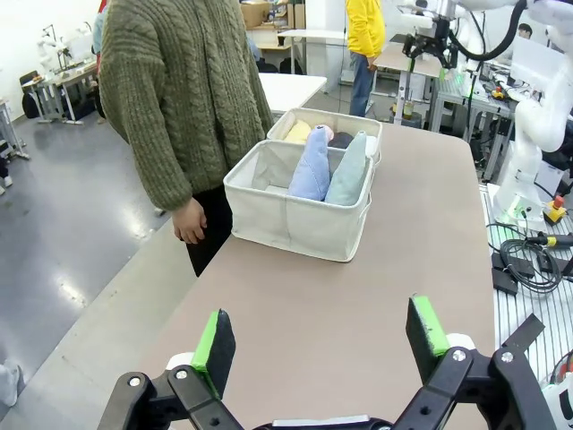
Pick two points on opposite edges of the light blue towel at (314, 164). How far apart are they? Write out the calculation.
Actual size ≈ 6.4 cm
Endpoints: (301, 159), (328, 169)
Size in pixels = √((328 - 301)² + (169 - 159)²) = 29 px
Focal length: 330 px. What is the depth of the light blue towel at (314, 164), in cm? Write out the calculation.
Distance from the camera = focal length · actual size / size in pixels = 330 · 6.4 / 29 = 72.8 cm
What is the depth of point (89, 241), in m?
1.997
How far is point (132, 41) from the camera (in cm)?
52.5
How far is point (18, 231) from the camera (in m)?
2.102
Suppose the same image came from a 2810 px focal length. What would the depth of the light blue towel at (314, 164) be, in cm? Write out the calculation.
Distance from the camera = focal length · actual size / size in pixels = 2810 · 6.4 / 29 = 620.1 cm
